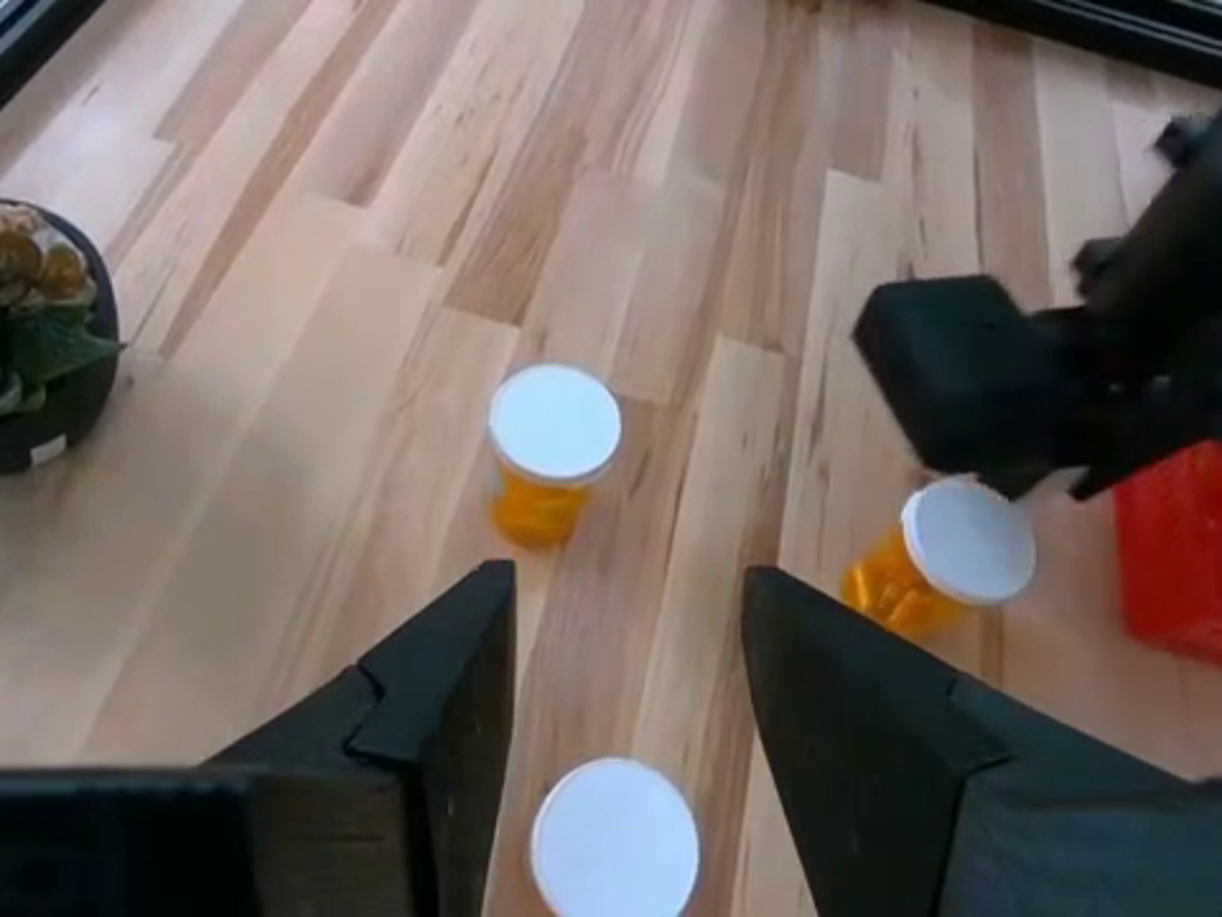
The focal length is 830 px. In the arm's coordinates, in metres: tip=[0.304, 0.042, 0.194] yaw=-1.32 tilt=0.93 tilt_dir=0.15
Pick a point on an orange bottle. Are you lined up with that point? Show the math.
Orange bottle: pixel (556, 419)
Spot straight below the gripper: (538, 807)
Offset right in the image ≈ 0.002 m
Offset up in the image ≈ 0.122 m
Image right, in the arm's axes = (cos(yaw), sin(yaw)) = (cos(-1.32), sin(-1.32)) = (0.248, -0.969)
Image up, in the arm's axes = (-sin(yaw), cos(yaw)) = (0.969, 0.248)
Move = offset right × image right + offset up × image up = 0.002 × (0.248, -0.969) + 0.122 × (0.969, 0.248) = (0.119, 0.028) m
Target = tip + move = (0.304, 0.042) + (0.119, 0.028) = (0.423, 0.070) m
Distance to move = √(0.119² + 0.028²) = 0.122 m
Lined up (within 0.02 m)? 0.122 ≥ 0.02, so no
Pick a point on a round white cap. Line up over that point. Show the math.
Round white cap: pixel (614, 836)
Spot straight below the gripper: (538, 807)
Offset right in the image ≈ 0.020 m
Offset up in the image ≈ -0.007 m
Image right, in the arm's axes = (cos(yaw), sin(yaw)) = (cos(-1.32), sin(-1.32)) = (0.248, -0.969)
Image up, in the arm's axes = (-sin(yaw), cos(yaw)) = (0.969, 0.248)
Move = offset right × image right + offset up × image up = 0.020 × (0.248, -0.969) + (-0.007) × (0.969, 0.248) = (-0.002, -0.021) m
Target = tip + move = (0.304, 0.042) + (-0.002, -0.021) = (0.302, 0.021) m
Distance to move = √((-0.002)² + (-0.021)²) = 0.021 m
Lined up already (within 0.02 m)? 0.021 ≥ 0.02, so no
